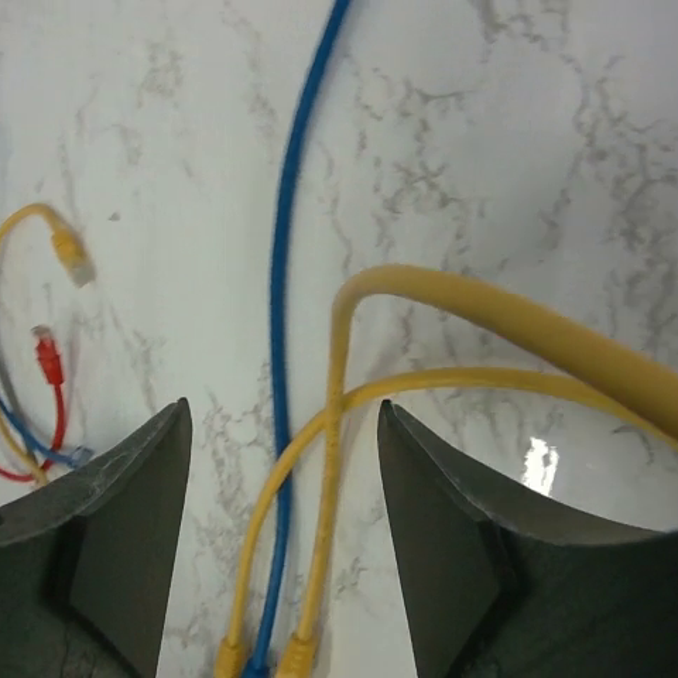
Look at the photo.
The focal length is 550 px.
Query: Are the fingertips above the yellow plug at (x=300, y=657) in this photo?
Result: Yes
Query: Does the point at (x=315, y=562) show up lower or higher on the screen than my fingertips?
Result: Lower
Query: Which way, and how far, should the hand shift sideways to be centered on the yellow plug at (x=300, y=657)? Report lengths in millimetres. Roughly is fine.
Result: Right: 6mm
